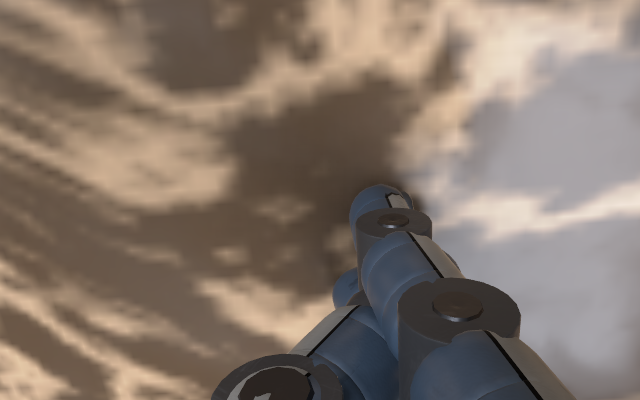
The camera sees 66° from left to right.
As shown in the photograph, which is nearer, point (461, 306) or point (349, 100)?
point (461, 306)

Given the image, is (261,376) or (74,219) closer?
(261,376)

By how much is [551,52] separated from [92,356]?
0.516 ft

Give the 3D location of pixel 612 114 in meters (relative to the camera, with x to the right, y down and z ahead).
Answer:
(0.074, -0.022, 0.125)

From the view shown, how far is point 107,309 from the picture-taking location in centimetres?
14.9

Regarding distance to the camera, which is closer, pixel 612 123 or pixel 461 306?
pixel 461 306

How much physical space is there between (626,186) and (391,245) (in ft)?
0.257

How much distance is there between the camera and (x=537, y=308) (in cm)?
14.6

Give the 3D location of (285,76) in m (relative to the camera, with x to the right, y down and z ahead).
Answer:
(-0.009, -0.031, 0.123)

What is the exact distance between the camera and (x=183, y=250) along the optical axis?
0.141 meters

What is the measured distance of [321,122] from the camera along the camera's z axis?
127 mm

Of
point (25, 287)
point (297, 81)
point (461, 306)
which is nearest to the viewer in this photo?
point (461, 306)

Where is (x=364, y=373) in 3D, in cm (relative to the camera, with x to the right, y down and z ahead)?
(0.7, 2.8, 8.0)

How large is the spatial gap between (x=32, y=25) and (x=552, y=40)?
0.125 metres

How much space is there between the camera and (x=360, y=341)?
0.277 ft

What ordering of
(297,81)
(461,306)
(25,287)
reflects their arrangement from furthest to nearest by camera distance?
(25,287)
(297,81)
(461,306)

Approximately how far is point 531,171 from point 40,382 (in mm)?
163

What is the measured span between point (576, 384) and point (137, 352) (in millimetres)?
138

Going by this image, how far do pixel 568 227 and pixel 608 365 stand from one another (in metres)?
0.051

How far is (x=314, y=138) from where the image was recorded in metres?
0.128

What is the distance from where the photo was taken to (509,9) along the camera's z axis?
11.6cm

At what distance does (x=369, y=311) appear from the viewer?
0.091 m

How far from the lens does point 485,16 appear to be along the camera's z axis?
117mm
